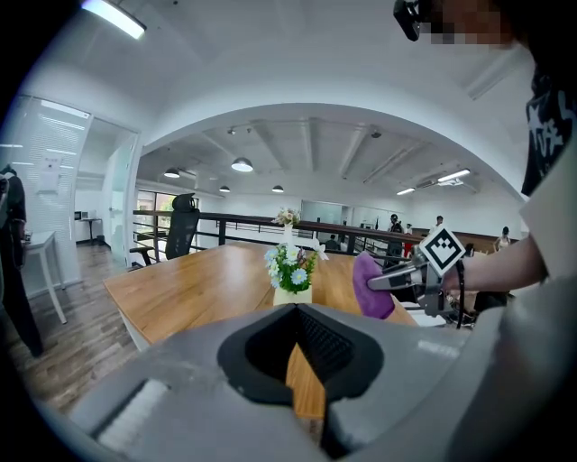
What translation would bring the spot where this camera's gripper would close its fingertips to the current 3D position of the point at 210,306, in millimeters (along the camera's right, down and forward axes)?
(-228, 149, 200)

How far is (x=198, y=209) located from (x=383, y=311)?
1.318 meters

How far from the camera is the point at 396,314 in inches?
12.70

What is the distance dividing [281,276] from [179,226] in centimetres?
124.4

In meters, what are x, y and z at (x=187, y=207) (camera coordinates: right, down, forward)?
(-0.922, -0.222, 1.020)

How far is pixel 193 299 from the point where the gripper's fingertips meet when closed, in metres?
0.390

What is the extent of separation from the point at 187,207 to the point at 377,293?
1.392 metres

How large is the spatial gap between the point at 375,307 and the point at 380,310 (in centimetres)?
1.3

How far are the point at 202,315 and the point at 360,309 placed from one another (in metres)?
0.442

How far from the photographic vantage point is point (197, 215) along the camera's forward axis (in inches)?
39.33

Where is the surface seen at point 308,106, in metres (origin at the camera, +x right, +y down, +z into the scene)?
(0.169, -1.227, 1.032)

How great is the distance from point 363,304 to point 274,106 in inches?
66.44

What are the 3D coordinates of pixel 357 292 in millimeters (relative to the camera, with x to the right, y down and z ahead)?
(153, 140, 280)

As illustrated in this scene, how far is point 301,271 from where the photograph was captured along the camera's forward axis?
297 millimetres

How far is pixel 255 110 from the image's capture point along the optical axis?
114.2 centimetres

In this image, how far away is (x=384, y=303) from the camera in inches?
9.21

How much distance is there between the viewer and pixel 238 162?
2761 millimetres

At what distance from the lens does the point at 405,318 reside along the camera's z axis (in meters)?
0.299

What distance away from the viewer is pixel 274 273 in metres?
0.294

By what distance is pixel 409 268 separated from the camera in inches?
8.19
